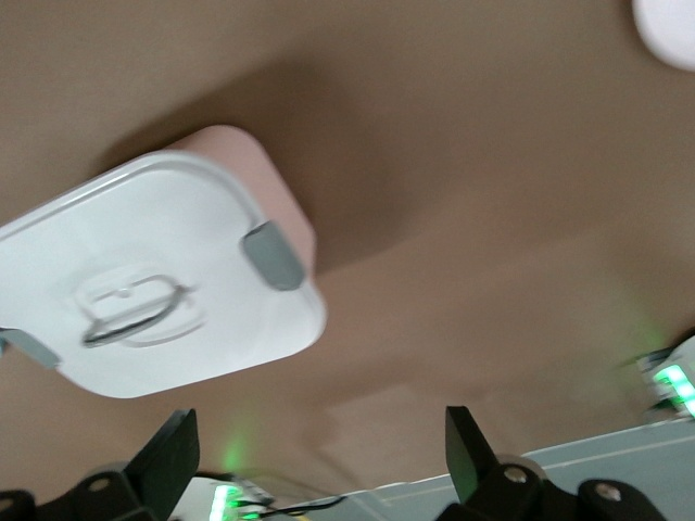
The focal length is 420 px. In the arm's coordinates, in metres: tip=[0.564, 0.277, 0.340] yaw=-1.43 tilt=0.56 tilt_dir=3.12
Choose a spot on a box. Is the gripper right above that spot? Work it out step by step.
Box: at (163, 271)
Where the gripper would land: (367, 114)
Gap right in the picture ~ -0.174 m
Gap up in the picture ~ -0.089 m
Picture right, in the arm's axes = (cos(yaw), sin(yaw)) = (cos(-1.43), sin(-1.43)) = (0.140, -0.990)
Picture up, in the arm's axes = (-sin(yaw), cos(yaw)) = (0.990, 0.140)
Move = gap right * picture right + gap up * picture up = -0.174 * (0.140, -0.990) + (-0.089) * (0.990, 0.140) = (-0.112, 0.160) m
New position = tip + move = (0.564, 0.277) + (-0.112, 0.160) = (0.452, 0.437) m
Distance to move = sqrt((-0.112)**2 + 0.160**2) = 0.195 m
Lined up (within 0.02 m)? 0.195 >= 0.02, so no
